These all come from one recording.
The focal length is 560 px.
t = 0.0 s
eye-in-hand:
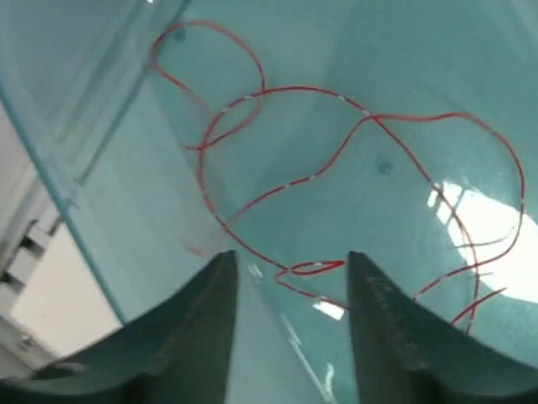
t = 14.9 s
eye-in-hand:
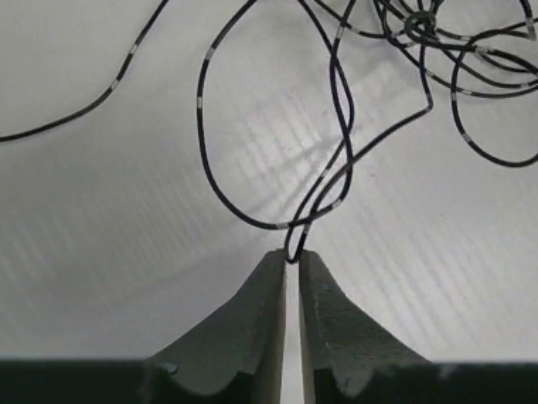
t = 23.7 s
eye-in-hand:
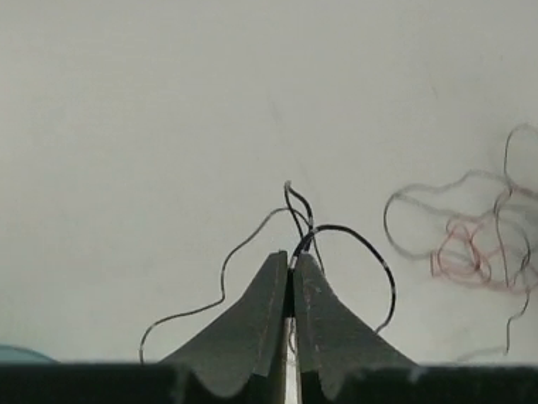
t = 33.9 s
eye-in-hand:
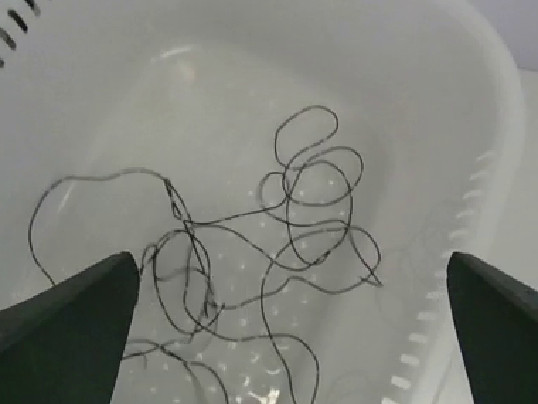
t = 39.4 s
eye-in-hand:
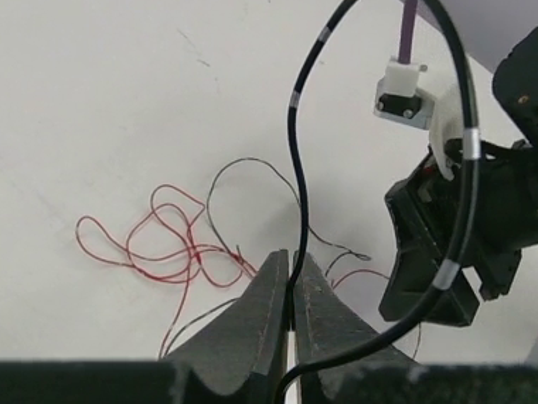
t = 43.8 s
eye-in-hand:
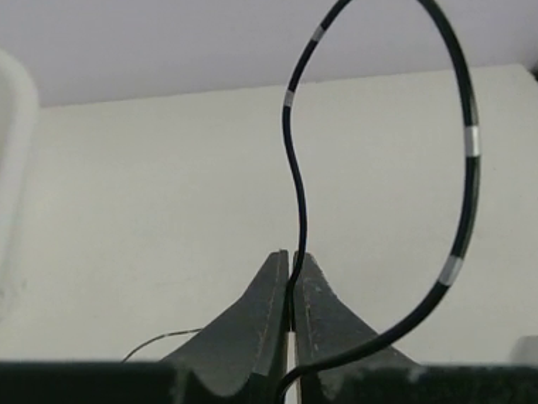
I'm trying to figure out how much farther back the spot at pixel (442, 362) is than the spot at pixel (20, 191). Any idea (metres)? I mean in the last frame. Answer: 0.147
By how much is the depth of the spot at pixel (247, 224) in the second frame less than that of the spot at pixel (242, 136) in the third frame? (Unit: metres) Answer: 0.417
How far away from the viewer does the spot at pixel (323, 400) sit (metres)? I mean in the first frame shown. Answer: 0.318
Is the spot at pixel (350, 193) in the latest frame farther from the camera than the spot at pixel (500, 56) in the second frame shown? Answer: Yes
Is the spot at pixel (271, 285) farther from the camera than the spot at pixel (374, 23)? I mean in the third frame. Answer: No
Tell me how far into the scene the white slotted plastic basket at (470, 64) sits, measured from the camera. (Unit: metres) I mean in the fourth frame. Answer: 0.319
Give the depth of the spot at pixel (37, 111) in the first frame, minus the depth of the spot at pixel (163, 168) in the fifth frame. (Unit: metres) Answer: -0.245
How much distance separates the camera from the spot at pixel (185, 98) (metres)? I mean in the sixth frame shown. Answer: 0.725
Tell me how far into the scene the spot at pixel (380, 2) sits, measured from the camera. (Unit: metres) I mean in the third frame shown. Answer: 0.724
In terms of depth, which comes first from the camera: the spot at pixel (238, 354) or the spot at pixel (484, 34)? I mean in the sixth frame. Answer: spot at pixel (238, 354)
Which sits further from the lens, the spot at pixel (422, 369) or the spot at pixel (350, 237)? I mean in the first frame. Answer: spot at pixel (350, 237)
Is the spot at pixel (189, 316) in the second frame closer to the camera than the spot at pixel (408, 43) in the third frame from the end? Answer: Yes
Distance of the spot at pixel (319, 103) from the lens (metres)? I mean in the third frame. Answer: 0.635
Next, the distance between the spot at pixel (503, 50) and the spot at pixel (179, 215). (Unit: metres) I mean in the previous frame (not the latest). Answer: 0.517
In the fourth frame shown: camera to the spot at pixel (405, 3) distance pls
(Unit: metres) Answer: 0.330
